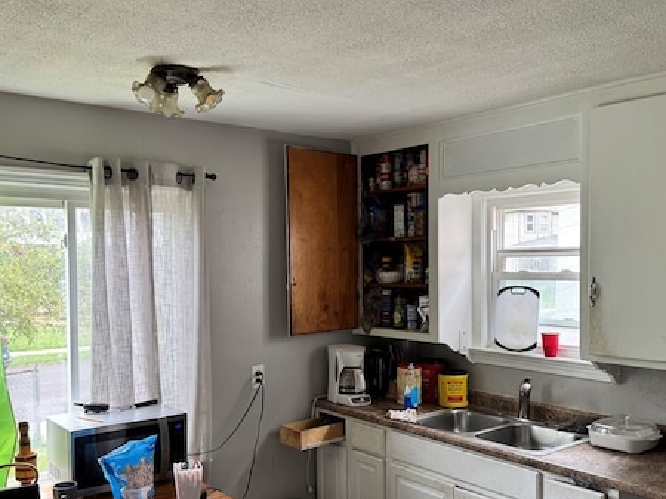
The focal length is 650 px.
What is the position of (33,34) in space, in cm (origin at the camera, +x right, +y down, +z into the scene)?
(-91, -65, 203)

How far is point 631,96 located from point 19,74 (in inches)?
91.8

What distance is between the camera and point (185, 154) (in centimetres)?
325

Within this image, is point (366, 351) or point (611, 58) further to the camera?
point (366, 351)

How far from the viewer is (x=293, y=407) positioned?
3590 mm

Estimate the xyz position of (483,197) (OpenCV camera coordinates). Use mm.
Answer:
(807, -276, 3485)

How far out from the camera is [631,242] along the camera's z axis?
2.52 metres

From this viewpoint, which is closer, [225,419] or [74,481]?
[74,481]

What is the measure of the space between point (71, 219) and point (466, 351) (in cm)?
208

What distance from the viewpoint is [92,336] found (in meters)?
2.83

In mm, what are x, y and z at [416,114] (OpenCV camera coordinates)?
(408, -652, 3186)

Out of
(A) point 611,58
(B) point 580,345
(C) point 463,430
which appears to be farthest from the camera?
(C) point 463,430

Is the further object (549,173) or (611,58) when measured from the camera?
(549,173)

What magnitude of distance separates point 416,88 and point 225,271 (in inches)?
53.7

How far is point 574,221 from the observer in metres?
3.10

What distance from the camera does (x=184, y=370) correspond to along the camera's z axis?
3.12m

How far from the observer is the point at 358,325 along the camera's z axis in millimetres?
3809

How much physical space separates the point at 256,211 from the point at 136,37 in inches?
60.1

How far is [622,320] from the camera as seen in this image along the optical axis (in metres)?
2.55

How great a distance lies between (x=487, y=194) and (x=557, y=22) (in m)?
1.57

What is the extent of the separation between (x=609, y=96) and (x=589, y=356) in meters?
1.06

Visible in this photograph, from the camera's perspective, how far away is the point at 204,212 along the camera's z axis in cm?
323

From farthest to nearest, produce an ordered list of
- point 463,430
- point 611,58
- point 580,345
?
point 463,430 > point 580,345 > point 611,58
